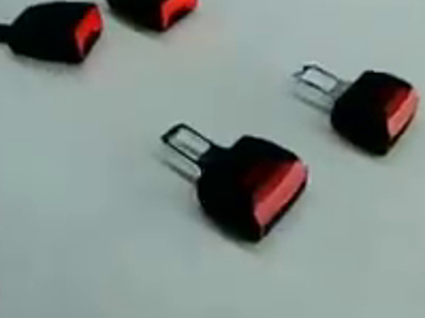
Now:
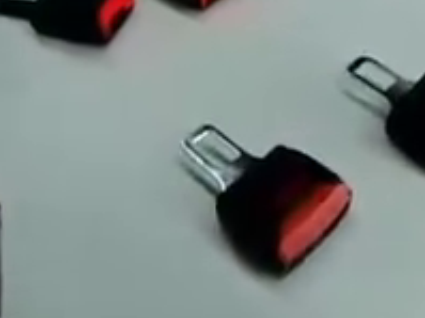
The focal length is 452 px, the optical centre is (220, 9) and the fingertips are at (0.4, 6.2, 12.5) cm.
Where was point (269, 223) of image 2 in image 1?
[242, 198]
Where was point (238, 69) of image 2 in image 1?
[199, 79]
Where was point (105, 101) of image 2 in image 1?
[81, 113]
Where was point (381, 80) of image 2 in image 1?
[324, 82]
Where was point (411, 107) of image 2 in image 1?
[350, 102]
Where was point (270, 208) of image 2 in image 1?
[240, 186]
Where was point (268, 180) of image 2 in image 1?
[236, 164]
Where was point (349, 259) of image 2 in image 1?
[310, 226]
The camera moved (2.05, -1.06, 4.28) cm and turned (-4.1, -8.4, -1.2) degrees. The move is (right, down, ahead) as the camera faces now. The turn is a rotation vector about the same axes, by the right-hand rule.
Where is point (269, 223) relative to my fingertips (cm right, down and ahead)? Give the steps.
In image 1: (242, 198)
Lens distortion: too large to triangulate
Estimated depth ≈ 17.5 cm
Right of the camera ≈ 2.0 cm
Down from the camera ≈ 9.0 cm
From the fingertips = (right, down, depth) - fingertips = (2.0, 9.0, 17.5) - (0.4, 6.2, 12.5) = (1.6, 2.8, 5.0) cm
Between the fingers? no
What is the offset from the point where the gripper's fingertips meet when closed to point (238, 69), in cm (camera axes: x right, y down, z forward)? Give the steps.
In image 1: (199, 79)
Lens distortion: small
With the camera's turn undone = (199, 79) rotated by (4.1, 8.4, 1.2) degrees = (264, 47)
Disparity in x = 264 - 238 = 26 px
Pixels from centre = 264 - 220 = 44 px
Depth = (focal length · move right - pixels from centre · move ahead) / disparity = (452 · 2.05 - 44 · 4.28) / 26 = (926.6 - 188.32) / 26 = 738.28 / 26 = 28.4 cm
Right of the camera = (x - centre x) · depth / focal length = (238 - 220) · 28.4 / 452 = 1.1 cm
Down from the camera = (y - centre y) · depth / focal length = (69 - 9) · 28.4 / 452 = 3.8 cm
From the fingertips = (right, down, depth) - fingertips = (1.1, 3.8, 28.4) - (0.4, 6.2, 12.5) = (0.7, -2.4, 15.9) cm
Between the fingers? no
